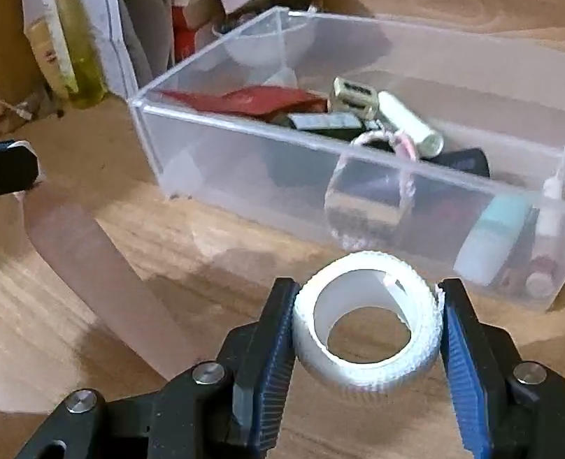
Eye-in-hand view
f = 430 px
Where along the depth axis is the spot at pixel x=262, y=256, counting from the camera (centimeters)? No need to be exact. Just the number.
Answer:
25
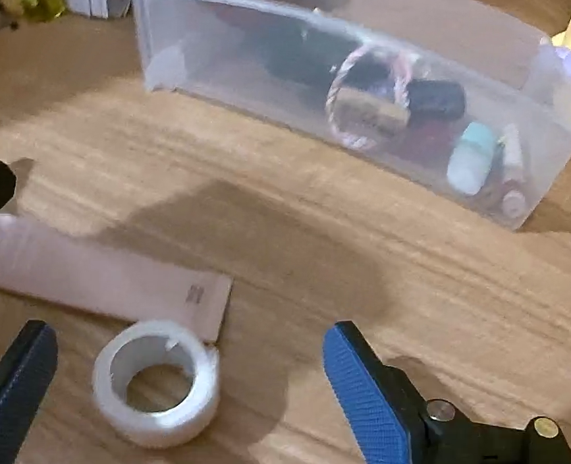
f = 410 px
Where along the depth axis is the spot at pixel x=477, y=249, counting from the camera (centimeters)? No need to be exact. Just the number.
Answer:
19
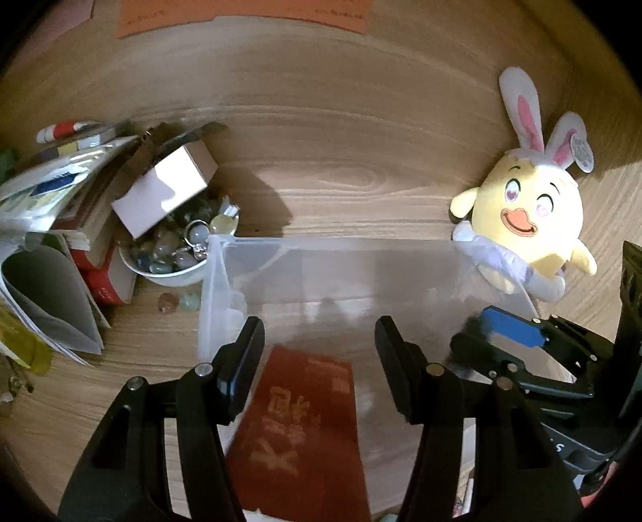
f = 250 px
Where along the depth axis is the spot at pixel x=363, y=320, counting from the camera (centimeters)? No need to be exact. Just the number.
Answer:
21
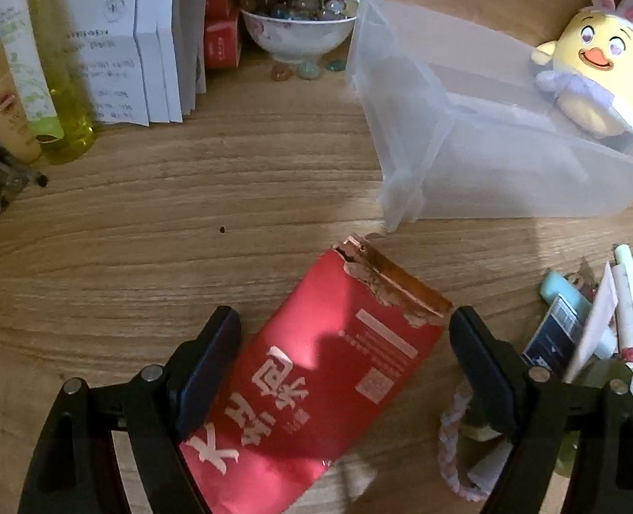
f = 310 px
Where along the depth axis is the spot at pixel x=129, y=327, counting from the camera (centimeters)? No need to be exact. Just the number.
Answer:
12
